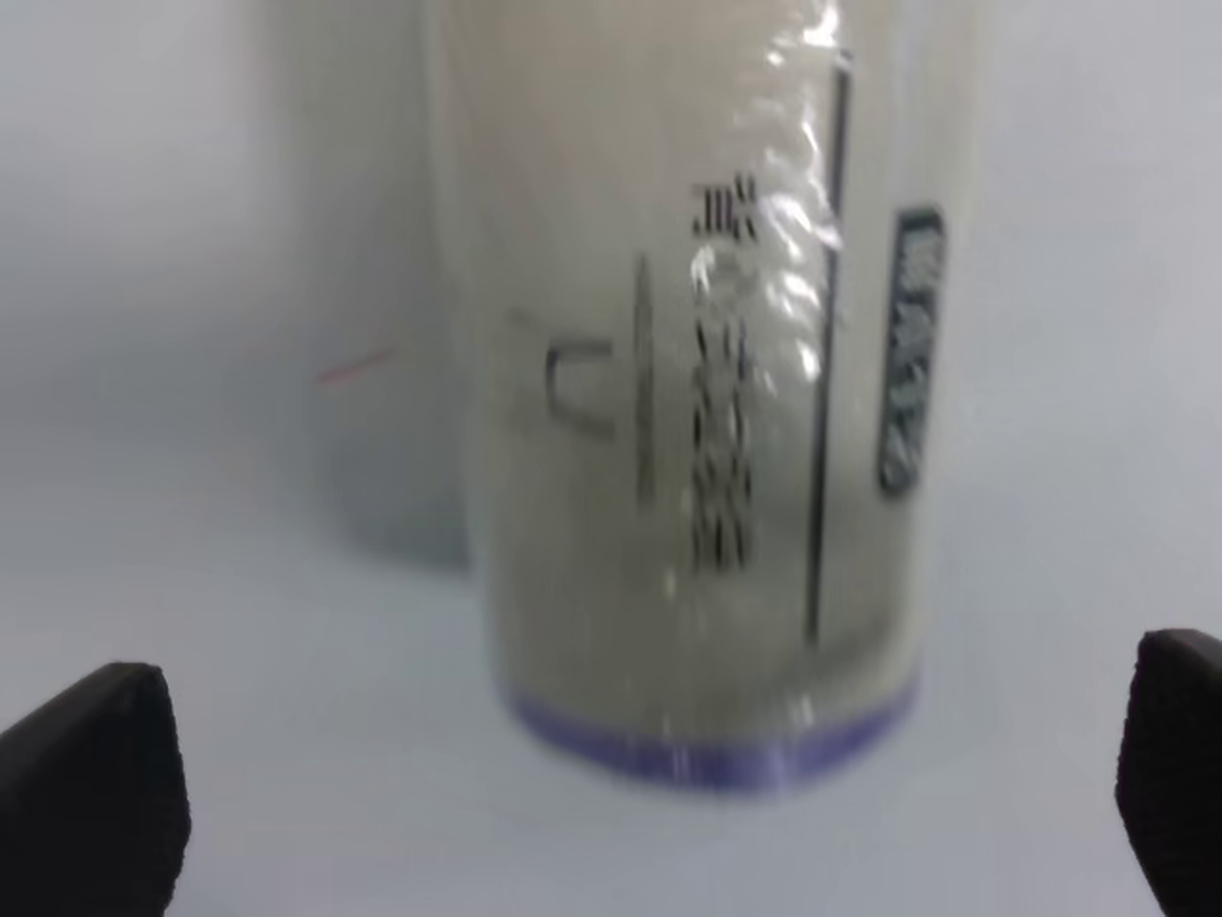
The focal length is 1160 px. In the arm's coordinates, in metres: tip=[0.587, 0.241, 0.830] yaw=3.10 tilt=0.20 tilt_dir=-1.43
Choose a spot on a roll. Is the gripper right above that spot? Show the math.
Roll: at (697, 402)
Going straight down, the gripper lands at: (652, 642)
Gap right in the picture ≈ 0.007 m
Gap up in the picture ≈ 0.031 m
Picture right, in the arm's axes = (cos(yaw), sin(yaw)) = (cos(3.10), sin(3.10)) = (-0.999, 0.042)
Picture up, in the arm's axes = (-sin(yaw), cos(yaw)) = (-0.042, -0.999)
Move = gap right × picture right + gap up × picture up = 0.007 × (-0.999, 0.042) + 0.031 × (-0.042, -0.999) = (-0.008, -0.031) m
Goal = tip + move = (0.587, 0.241) + (-0.008, -0.031) = (0.579, 0.210) m
Length of the move = √((-0.008)² + (-0.031)²) = 0.032 m
Lined up (within 0.02 m)? 0.032 ≥ 0.02, so no
